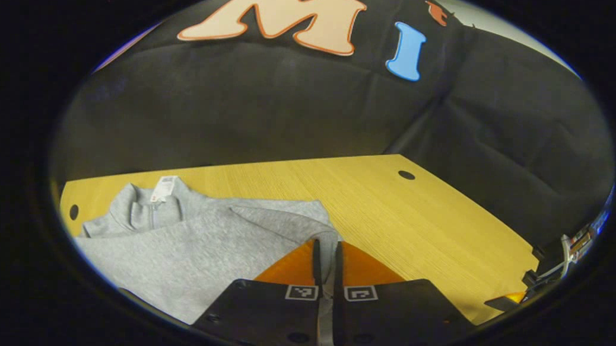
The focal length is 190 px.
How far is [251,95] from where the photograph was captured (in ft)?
1.22

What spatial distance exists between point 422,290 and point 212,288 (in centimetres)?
19.9

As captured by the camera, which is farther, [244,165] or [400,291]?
[244,165]

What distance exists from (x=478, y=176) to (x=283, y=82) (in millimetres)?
947

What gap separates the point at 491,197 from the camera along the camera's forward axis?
65.7cm

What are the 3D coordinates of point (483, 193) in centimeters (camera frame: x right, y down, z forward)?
(95.3, 12.7, 70.0)

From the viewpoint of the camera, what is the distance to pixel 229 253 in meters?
0.20

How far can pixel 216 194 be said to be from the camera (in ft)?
1.12

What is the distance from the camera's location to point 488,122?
0.48 meters

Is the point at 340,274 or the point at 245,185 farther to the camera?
the point at 245,185

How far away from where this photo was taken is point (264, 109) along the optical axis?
406 millimetres

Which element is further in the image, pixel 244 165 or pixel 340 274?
pixel 244 165

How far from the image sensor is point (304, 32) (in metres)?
0.32

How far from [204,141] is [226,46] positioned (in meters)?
0.26

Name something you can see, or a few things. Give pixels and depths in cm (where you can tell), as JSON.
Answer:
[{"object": "yellow wooden table", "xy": [404, 225]}, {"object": "grey zip-neck sweatshirt", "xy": [190, 245], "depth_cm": 19.0}]

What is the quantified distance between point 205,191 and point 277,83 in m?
0.30

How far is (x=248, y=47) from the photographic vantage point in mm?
302

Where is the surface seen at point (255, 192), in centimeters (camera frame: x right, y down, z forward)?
(-10.8, 4.4, 37.6)
